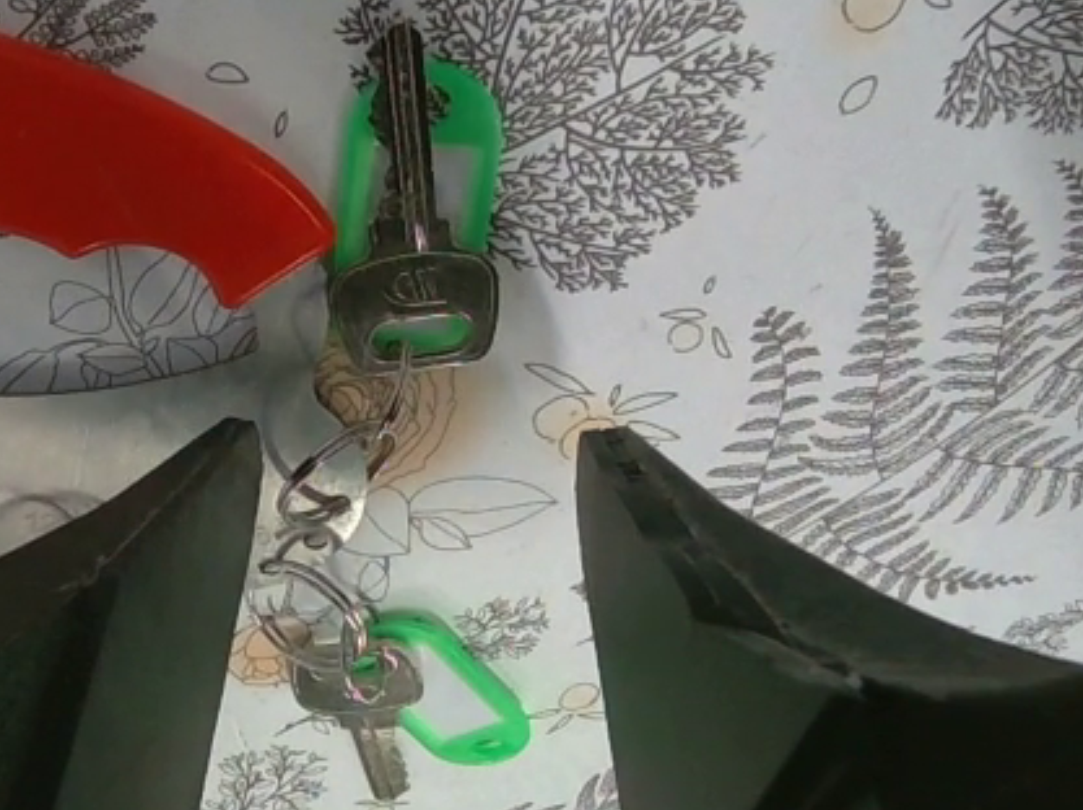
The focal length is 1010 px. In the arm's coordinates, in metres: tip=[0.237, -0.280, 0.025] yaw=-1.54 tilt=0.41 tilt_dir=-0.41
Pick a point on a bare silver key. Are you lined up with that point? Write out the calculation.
Bare silver key: pixel (422, 289)
Going straight down, the gripper lands at: (396, 388)
Gap right in the image ~ 0.004 m
Gap up in the image ~ 0.021 m
Image right, in the arm's axes = (cos(yaw), sin(yaw)) = (cos(-1.54), sin(-1.54)) = (0.031, -1.000)
Image up, in the arm's axes = (-sin(yaw), cos(yaw)) = (1.000, 0.031)
Move = gap right * image right + gap up * image up = 0.004 * (0.031, -1.000) + 0.021 * (1.000, 0.031) = (0.021, -0.003) m
Goal = tip + move = (0.237, -0.280) + (0.021, -0.003) = (0.258, -0.283) m
Length of the move = sqrt(0.021**2 + (-0.003)**2) = 0.021 m
Lined up (within 0.02 m)? 0.021 >= 0.02, so no
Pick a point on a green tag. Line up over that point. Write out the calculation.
Green tag: pixel (502, 738)
Going straight down, the gripper lands at: (396, 388)
Gap right in the image ~ 0.020 m
Gap up in the image ~ -0.088 m
Image right, in the arm's axes = (cos(yaw), sin(yaw)) = (cos(-1.54), sin(-1.54)) = (0.031, -1.000)
Image up, in the arm's axes = (-sin(yaw), cos(yaw)) = (1.000, 0.031)
Move = gap right * image right + gap up * image up = 0.020 * (0.031, -1.000) + (-0.088) * (1.000, 0.031) = (-0.087, -0.023) m
Goal = tip + move = (0.237, -0.280) + (-0.087, -0.023) = (0.150, -0.303) m
Length of the move = sqrt((-0.087)**2 + (-0.023)**2) = 0.090 m
Lined up before the move (within 0.02 m)? 0.090 >= 0.02, so no
